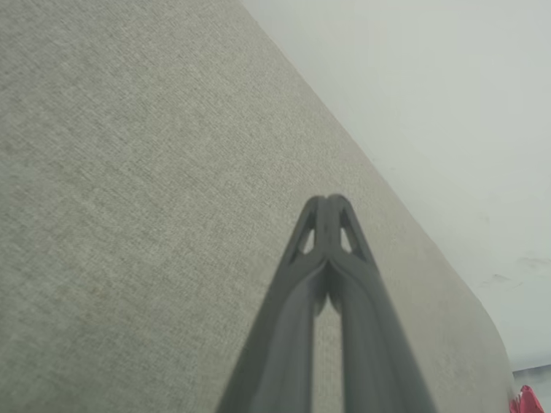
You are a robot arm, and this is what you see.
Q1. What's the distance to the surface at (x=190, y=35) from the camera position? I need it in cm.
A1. 28.1cm

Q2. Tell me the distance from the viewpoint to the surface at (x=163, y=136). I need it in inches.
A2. 8.6in

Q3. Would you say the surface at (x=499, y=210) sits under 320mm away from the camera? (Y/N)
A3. N

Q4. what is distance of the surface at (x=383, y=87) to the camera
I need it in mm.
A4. 587mm

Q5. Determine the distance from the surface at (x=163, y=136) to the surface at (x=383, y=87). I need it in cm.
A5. 47.2cm

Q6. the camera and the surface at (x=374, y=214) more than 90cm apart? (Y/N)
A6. N

